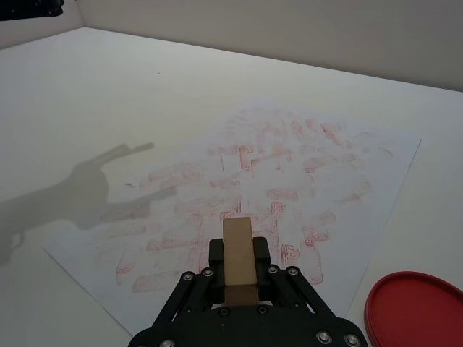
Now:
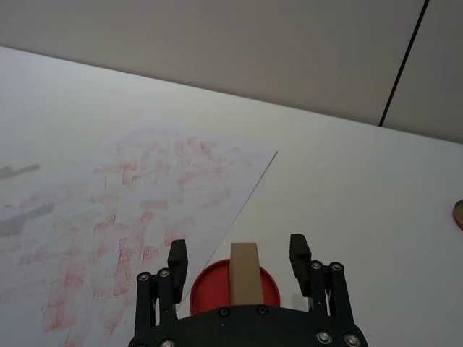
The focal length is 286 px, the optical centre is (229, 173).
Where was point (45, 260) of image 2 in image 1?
[173, 248]
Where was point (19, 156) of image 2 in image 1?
[131, 133]
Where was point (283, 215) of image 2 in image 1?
[452, 220]
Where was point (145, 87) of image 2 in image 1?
[245, 64]
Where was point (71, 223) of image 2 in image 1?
[194, 209]
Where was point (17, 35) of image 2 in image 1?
[117, 17]
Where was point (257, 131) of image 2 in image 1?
[387, 113]
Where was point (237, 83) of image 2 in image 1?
[354, 58]
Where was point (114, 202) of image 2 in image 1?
[236, 187]
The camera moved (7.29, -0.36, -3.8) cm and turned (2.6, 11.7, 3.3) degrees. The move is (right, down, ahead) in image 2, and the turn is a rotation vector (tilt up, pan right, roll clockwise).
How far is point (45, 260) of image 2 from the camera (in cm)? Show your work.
In image 1: (173, 248)
Lens distortion: small
Without the rotation = (173, 248) rotated by (-2.6, -11.7, -3.3) degrees = (113, 272)
Disparity in x = 113 − 45 = 68 px
Pixels from centre = 113 − 229 = -116 px
Depth = (focal length × move right − pixels from centre × move ahead) ÷ disparity = (286 × 7.29 − (-116) × (-3.8)) ÷ 68 = (2084.94 − 440.8) ÷ 68 = 1644.14 ÷ 68 = 24.2 cm
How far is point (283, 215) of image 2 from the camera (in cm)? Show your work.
In image 1: (452, 220)
Lens distortion: small
Without the rotation = (452, 220) rotated by (-2.6, -11.7, -3.3) degrees = (373, 217)
Disparity in x = 373 − 283 = 90 px
Pixels from centre = 373 − 229 = 144 px
Depth = (focal length × move right − pixels from centre × move ahead) ÷ disparity = (286 × 7.29 − 144 × (-3.8)) ÷ 90 = (2084.94 − (-547.2)) ÷ 90 = 2632.14 ÷ 90 = 29.2 cm
